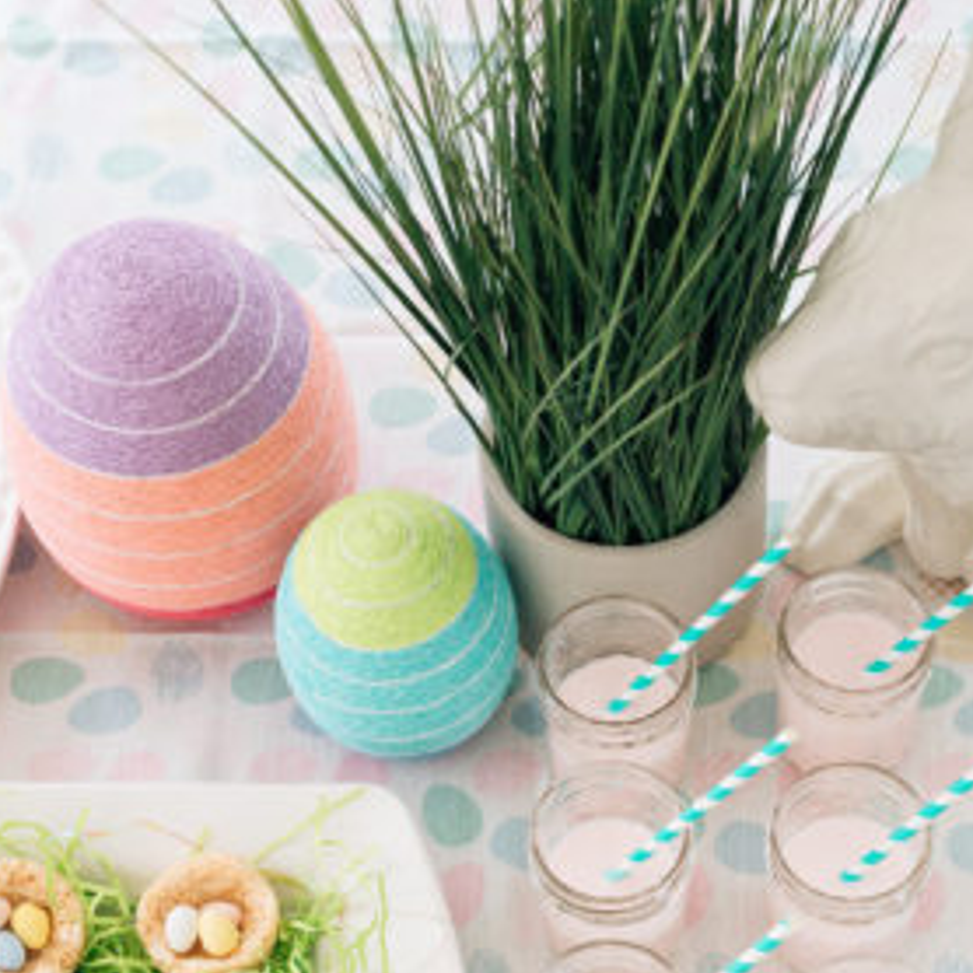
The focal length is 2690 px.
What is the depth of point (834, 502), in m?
1.00
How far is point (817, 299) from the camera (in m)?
0.84
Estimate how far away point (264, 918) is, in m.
0.92
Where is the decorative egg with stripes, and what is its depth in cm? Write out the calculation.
Pixel: (173, 418)
Edges: (134, 222), (211, 614)
Size in pixels = √((211 - 134)² + (614 - 222)²) = 399 px
Physical size ≈ 13.6 cm
Distance = focal length · physical size / size in pixels = 2690 · 13.6 / 399 = 91.7 cm
